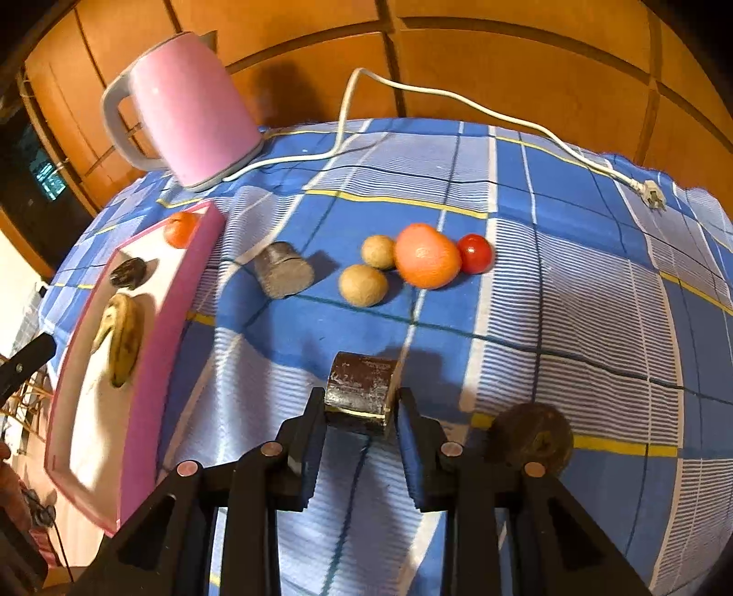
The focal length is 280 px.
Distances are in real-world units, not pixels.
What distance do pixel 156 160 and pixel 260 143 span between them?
0.548 ft

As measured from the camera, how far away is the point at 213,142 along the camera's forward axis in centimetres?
27.4

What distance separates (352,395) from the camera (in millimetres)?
106

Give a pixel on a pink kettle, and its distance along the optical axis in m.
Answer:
[188,110], 0.225 m

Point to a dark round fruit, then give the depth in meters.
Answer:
(532, 436), 0.097 meters

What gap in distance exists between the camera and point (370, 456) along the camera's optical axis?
0.12m

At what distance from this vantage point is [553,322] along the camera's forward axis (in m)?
0.14

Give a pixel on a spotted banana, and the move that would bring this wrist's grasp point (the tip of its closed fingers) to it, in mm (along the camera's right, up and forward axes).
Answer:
(123, 339), offset (-193, 21, 37)

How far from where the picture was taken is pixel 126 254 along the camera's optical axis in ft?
0.89

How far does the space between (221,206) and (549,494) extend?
0.35 metres

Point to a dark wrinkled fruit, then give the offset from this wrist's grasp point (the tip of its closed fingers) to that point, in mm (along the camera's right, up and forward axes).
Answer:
(129,273), offset (-245, 86, 90)

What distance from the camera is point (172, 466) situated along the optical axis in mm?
129

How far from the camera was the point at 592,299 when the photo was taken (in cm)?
14.4

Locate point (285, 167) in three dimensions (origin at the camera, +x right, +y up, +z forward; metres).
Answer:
(-0.088, 0.178, 0.284)

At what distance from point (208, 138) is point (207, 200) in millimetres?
86

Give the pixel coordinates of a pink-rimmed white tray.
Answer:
(151, 367)

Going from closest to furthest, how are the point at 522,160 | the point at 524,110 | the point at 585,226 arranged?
the point at 585,226
the point at 522,160
the point at 524,110

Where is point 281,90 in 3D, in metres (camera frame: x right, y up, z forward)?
(-0.135, 0.386, 0.342)

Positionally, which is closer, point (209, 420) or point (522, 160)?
point (209, 420)

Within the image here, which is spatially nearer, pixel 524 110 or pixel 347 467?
pixel 347 467

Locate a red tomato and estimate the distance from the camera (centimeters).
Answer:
[474, 253], 16.1 centimeters

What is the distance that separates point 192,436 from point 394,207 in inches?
8.77

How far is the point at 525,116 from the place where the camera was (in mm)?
263
